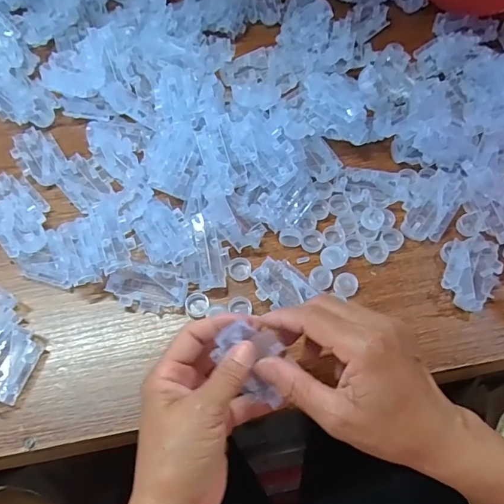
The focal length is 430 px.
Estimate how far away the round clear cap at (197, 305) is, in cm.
37.6
